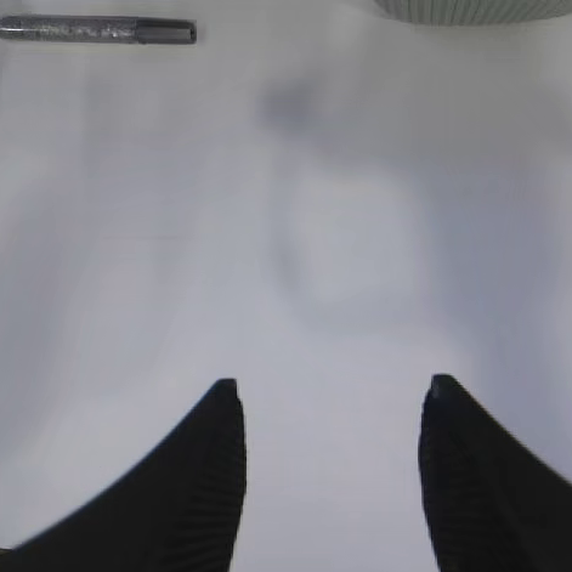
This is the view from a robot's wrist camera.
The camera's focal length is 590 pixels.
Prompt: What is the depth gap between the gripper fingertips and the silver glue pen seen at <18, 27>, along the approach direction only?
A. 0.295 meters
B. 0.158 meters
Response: A

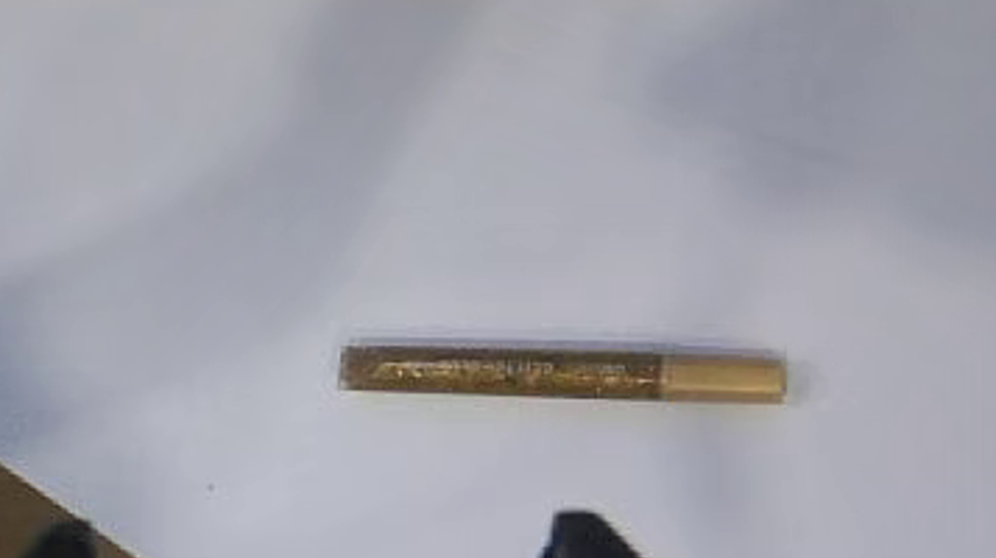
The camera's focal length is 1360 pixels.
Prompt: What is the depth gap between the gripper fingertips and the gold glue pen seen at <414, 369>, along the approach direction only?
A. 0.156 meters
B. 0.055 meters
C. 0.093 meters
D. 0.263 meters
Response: D

